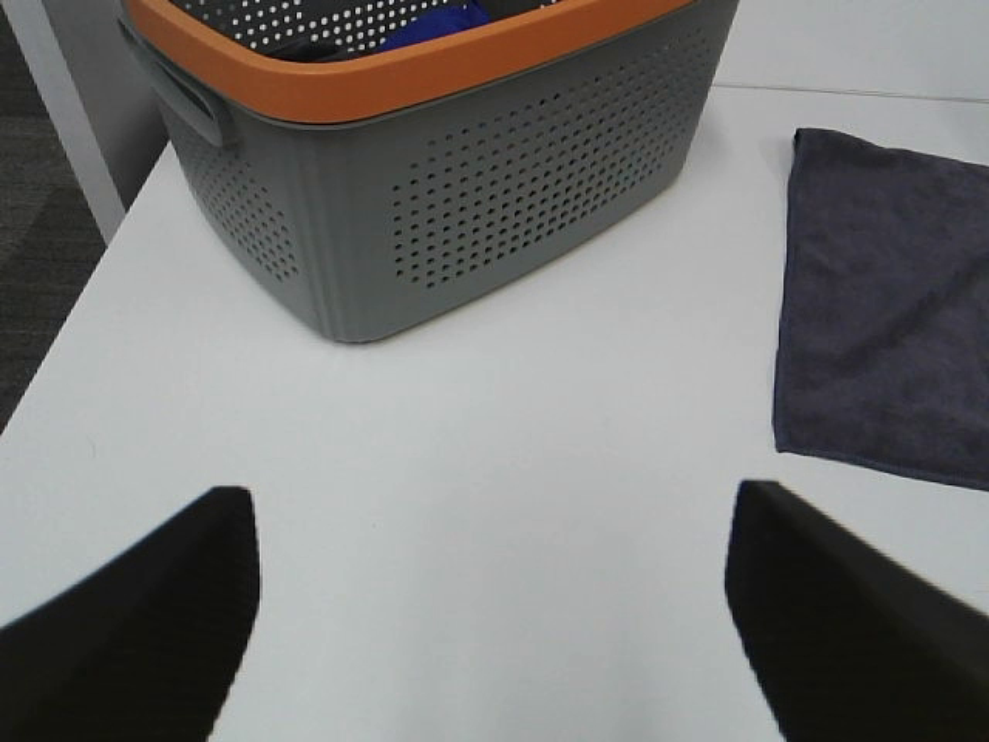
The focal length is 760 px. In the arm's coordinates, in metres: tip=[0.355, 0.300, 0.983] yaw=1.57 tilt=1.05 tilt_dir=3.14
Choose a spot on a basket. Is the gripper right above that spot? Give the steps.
Basket: pixel (387, 186)
Where the gripper would land: below the image
Offset right in the image ~ -0.048 m
Offset up in the image ~ 0.250 m
Image right, in the arm's axes = (cos(yaw), sin(yaw)) = (cos(1.57), sin(1.57)) = (0.001, 1.000)
Image up, in the arm's axes = (-sin(yaw), cos(yaw)) = (-1.000, 0.001)
Move = offset right * image right + offset up * image up = -0.048 * (0.001, 1.000) + 0.250 * (-1.000, 0.001) = (-0.250, -0.048) m
Goal = tip + move = (0.355, 0.300) + (-0.250, -0.048) = (0.105, 0.252) m
Length of the move = sqrt((-0.250)**2 + (-0.048)**2) = 0.255 m
Lined up (within 0.02 m)? 0.255 >= 0.02, so no
